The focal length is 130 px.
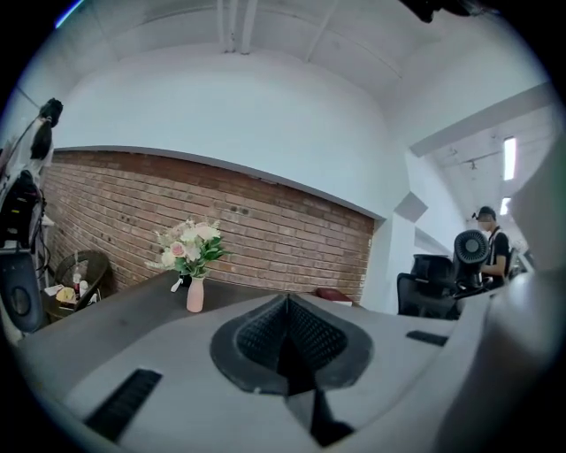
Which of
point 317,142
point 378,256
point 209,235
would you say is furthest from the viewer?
point 378,256

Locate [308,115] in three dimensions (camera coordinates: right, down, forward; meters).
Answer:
(0.175, -0.828, 0.804)

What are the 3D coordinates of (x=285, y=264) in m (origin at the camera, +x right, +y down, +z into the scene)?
(0.005, 0.242, 0.835)

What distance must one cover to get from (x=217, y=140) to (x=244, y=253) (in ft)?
2.257

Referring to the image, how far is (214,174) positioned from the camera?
751 mm

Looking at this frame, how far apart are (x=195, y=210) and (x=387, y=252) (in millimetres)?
1386

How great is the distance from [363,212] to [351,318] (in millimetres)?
1065

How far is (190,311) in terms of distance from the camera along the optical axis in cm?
35.9

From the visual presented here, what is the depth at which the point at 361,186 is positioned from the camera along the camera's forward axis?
87.3 cm

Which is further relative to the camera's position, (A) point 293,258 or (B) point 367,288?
(B) point 367,288

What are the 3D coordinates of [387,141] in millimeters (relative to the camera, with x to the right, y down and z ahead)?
(1069, -894, 1025)

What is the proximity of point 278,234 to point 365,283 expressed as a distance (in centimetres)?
87.4

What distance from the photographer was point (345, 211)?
985mm

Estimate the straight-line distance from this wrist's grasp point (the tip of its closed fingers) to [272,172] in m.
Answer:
0.701

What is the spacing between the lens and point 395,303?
0.827 meters

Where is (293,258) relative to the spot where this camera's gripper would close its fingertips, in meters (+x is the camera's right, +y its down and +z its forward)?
(0.049, 0.152, 0.741)

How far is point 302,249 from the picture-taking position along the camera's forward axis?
87.4cm

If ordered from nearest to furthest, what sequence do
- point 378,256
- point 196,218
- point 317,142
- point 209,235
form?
1. point 209,235
2. point 196,218
3. point 317,142
4. point 378,256

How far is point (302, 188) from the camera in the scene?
80.2 centimetres

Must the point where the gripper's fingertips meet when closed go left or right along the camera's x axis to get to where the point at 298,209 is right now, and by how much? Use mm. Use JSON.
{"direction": "right", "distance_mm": 86}

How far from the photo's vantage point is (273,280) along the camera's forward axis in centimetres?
80.8

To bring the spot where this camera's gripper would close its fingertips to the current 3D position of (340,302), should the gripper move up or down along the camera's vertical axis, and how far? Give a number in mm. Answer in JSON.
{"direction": "down", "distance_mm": 375}

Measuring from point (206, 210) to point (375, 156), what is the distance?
1391 mm

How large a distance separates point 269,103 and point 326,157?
0.565 m

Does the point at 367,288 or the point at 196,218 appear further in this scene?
the point at 367,288

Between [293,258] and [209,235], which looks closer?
[209,235]

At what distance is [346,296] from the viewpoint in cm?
75.7
